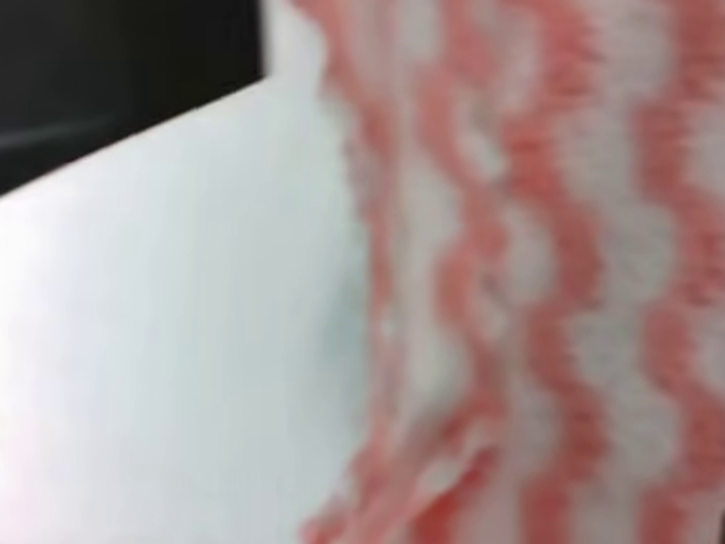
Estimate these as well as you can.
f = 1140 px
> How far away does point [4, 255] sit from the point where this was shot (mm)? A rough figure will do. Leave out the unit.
183
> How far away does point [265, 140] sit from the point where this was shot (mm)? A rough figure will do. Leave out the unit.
156
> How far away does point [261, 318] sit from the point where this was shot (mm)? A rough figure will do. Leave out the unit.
163
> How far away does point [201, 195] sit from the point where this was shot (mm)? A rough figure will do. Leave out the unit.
163
